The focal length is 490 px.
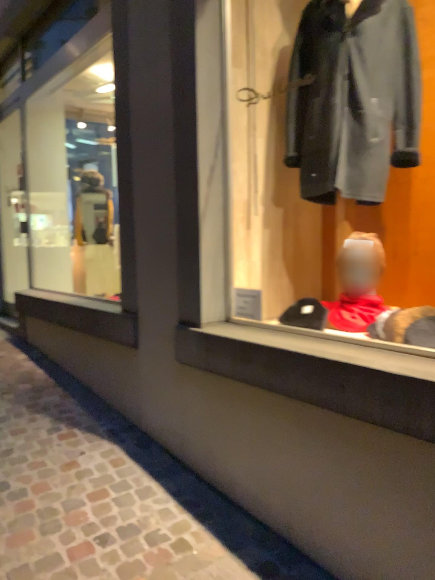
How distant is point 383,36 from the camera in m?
2.12

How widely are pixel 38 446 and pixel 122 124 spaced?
1766 millimetres

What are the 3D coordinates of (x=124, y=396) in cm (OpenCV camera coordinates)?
(-55, 67, 289)

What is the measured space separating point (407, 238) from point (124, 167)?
5.00ft

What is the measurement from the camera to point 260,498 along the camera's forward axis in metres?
1.97

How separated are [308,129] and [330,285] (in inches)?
30.8

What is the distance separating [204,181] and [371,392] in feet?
3.73

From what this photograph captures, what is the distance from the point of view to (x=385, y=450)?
1477mm

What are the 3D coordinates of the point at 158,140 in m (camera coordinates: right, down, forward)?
(-0.28, -0.70, 2.39)

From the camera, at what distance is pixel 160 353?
2.50 metres

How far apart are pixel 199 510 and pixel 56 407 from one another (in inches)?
52.1

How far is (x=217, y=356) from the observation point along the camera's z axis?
2.09 meters

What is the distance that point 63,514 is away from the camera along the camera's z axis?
1987 millimetres

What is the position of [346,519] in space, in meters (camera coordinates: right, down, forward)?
(0.43, 0.78, 1.62)

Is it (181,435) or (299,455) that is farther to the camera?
(181,435)

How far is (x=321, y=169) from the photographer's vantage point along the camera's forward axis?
7.07 ft

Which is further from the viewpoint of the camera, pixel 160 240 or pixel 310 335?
pixel 160 240

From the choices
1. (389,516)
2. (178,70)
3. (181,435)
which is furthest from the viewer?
(181,435)

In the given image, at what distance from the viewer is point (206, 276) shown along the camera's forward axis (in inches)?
86.1

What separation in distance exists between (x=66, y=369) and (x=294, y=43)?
2.72m

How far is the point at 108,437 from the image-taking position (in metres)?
2.61

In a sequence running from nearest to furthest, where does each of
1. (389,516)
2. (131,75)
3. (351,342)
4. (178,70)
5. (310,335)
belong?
(389,516) → (351,342) → (310,335) → (178,70) → (131,75)

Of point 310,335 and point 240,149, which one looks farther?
point 240,149
